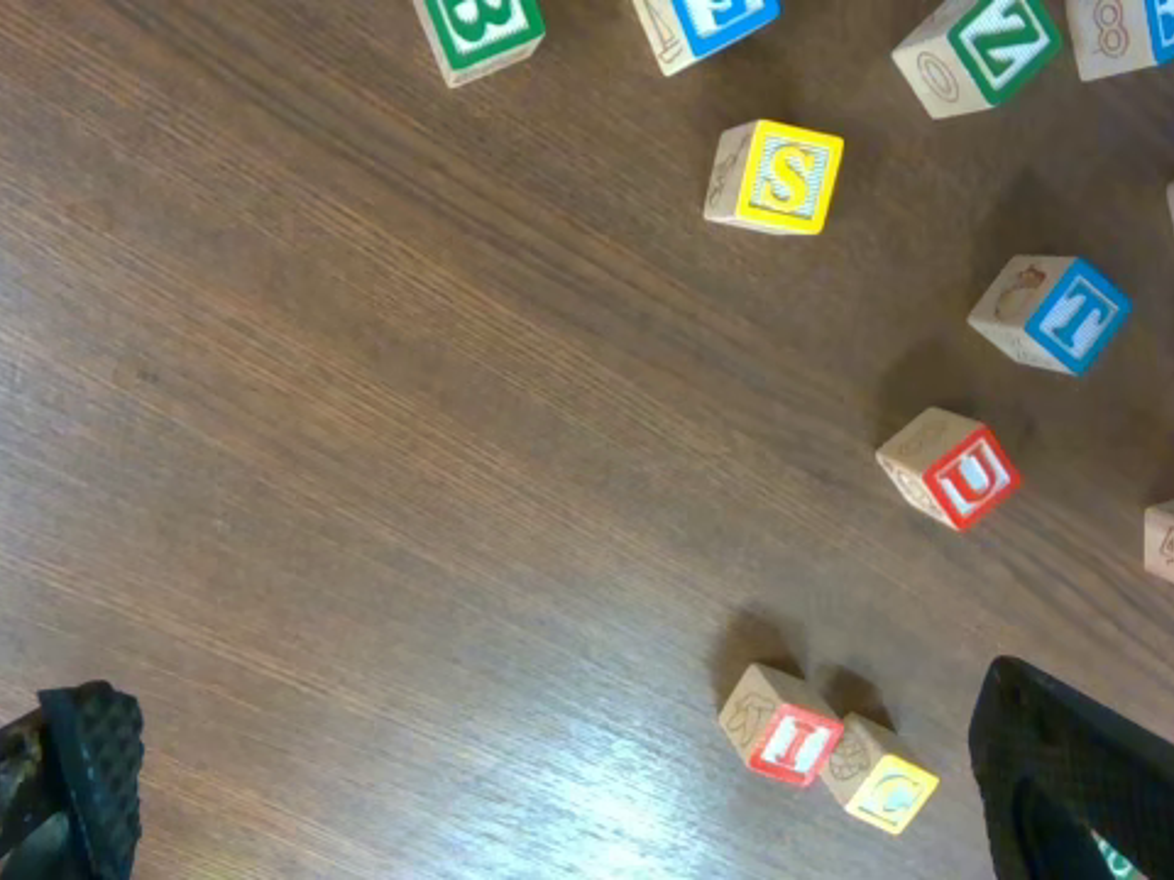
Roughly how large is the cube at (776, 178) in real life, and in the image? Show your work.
True size ≈ 3.8 cm
Endpoints: (716, 165), (833, 192)
Size in the image = √((833 - 716)² + (192 - 165)²) = 120 px
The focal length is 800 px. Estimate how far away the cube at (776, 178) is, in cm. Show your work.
Depth = focal length · true size / size in the image = 800 · 3.8 / 120 = 25.3 cm
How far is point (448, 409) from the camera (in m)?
0.285
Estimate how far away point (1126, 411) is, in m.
0.320
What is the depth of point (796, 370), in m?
0.298
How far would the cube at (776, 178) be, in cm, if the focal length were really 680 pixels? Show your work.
Depth = focal length · true size / size in the image = 680 · 3.8 / 120 = 21.5 cm
